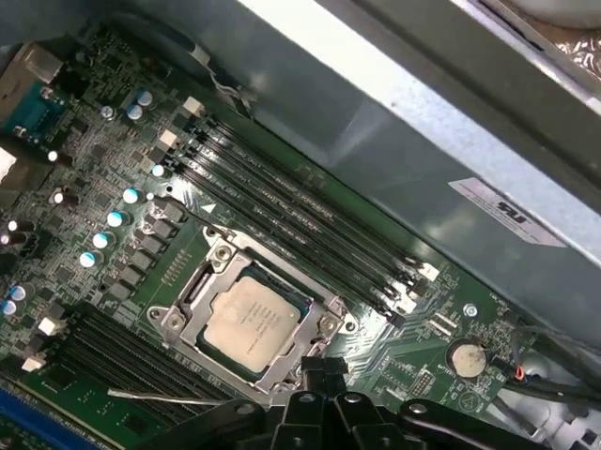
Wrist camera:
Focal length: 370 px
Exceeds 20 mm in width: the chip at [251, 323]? yes
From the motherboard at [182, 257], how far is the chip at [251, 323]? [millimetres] 53 mm
